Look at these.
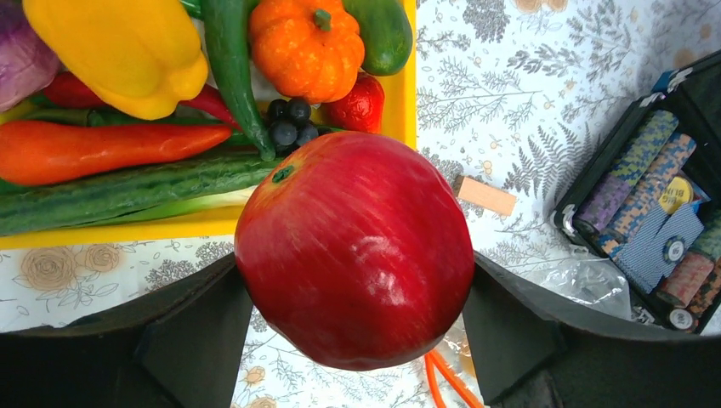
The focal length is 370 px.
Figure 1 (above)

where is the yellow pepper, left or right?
Left
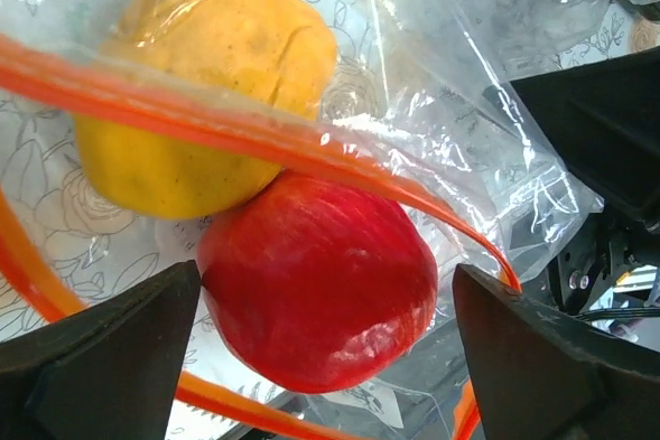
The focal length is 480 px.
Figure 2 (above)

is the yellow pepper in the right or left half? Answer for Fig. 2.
Left
